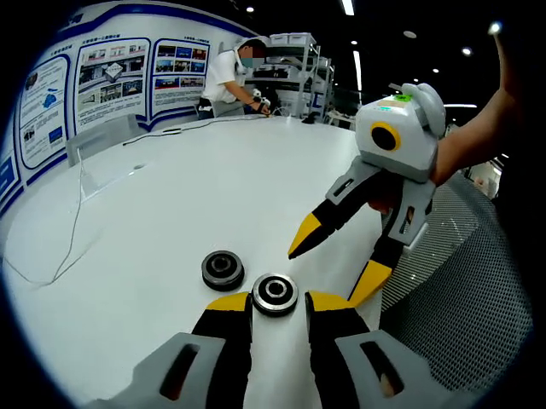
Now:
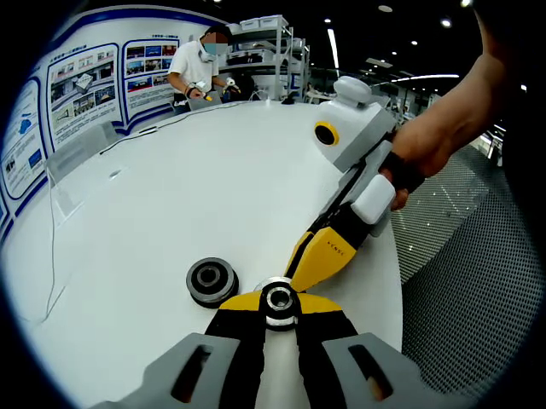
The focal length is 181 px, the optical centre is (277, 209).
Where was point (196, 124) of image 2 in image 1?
[221, 132]
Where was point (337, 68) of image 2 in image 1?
[359, 91]
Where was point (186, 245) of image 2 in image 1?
[203, 239]
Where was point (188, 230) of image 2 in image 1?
[206, 226]
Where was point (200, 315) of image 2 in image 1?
[207, 296]
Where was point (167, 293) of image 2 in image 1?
[181, 275]
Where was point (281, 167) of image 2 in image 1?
[293, 184]
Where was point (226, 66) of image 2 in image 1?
[252, 78]
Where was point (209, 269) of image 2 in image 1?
[222, 259]
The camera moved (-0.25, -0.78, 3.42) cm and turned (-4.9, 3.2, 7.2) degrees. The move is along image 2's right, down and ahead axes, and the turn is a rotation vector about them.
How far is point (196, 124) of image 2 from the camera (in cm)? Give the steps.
Same point in image 1: (221, 132)
Lens distortion: too large to triangulate
Depth ≈ 66.6 cm
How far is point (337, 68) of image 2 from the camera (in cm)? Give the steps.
Same point in image 1: (359, 91)
Lens distortion: too large to triangulate
Depth ≈ 421.9 cm
